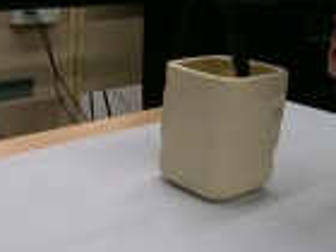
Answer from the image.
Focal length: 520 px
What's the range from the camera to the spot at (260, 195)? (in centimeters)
48.3

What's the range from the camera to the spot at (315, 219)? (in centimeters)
45.0

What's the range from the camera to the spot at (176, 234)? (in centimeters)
40.0

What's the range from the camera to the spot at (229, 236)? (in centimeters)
40.7

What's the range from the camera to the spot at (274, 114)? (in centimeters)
45.9

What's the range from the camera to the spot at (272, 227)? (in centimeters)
42.9

